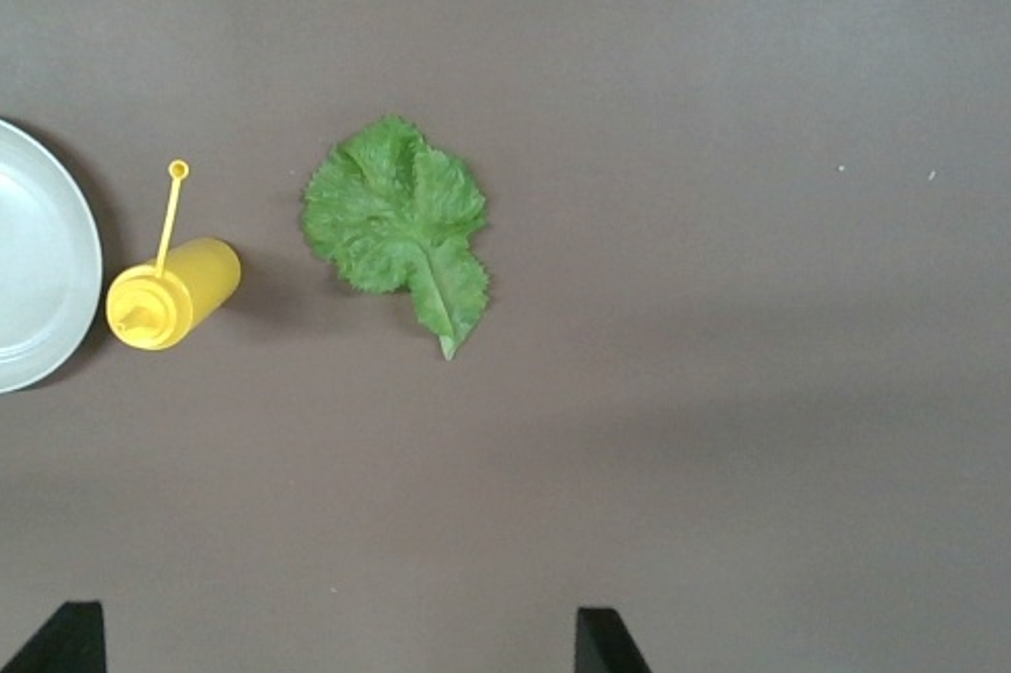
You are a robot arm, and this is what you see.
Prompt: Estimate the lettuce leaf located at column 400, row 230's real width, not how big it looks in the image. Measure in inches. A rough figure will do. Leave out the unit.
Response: 6

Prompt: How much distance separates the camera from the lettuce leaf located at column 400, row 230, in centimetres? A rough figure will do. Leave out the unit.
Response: 55

